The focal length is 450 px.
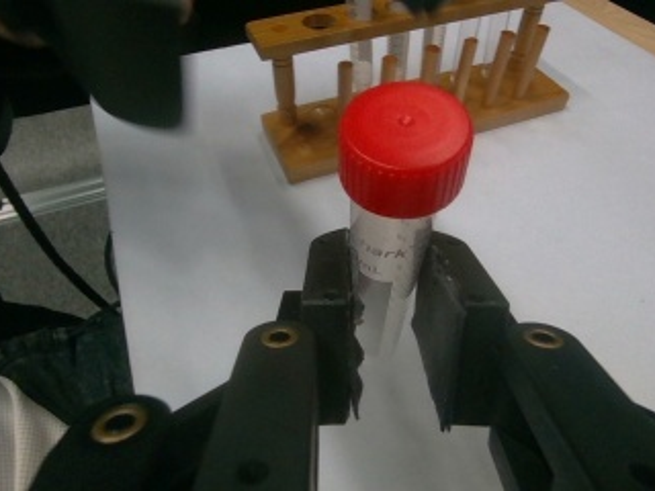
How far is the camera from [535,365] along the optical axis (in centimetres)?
6.2

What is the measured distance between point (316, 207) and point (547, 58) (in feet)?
0.953

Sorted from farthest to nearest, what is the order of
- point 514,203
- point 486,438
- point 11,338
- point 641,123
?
point 641,123 → point 11,338 → point 514,203 → point 486,438

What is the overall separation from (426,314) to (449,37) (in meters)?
0.432

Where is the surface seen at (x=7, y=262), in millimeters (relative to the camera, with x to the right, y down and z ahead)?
(-766, 42, 1082)

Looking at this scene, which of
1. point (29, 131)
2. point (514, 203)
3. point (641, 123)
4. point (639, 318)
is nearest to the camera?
point (639, 318)

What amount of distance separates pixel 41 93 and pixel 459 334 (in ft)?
4.681

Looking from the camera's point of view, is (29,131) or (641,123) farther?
(29,131)

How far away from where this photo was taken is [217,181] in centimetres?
31.6

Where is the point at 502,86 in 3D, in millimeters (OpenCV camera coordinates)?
(140, -127, 350)

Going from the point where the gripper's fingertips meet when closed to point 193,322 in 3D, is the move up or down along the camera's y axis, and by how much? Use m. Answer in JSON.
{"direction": "down", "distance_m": 0.035}

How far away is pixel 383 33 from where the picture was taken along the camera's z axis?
0.284 meters

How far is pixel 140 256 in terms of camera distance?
10.80 inches

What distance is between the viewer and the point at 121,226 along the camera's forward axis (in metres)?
0.291

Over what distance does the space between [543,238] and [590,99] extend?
0.177 metres

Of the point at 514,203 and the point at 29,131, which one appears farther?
the point at 29,131

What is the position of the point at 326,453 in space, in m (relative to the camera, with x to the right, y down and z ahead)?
(0.000, 0.093, 0.199)

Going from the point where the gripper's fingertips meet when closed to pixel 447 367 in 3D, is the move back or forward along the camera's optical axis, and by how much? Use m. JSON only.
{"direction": "back", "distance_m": 0.033}

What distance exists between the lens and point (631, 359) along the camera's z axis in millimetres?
223

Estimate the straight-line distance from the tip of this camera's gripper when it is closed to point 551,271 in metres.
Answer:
0.191

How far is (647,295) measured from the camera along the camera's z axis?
9.72 inches

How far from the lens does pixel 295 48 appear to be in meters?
0.273

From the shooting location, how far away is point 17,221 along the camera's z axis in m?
1.159

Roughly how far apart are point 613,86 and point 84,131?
142.9 centimetres

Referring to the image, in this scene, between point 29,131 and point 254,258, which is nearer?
point 254,258

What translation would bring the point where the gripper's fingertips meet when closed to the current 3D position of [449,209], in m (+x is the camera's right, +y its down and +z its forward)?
(0.069, -0.030, 0.181)
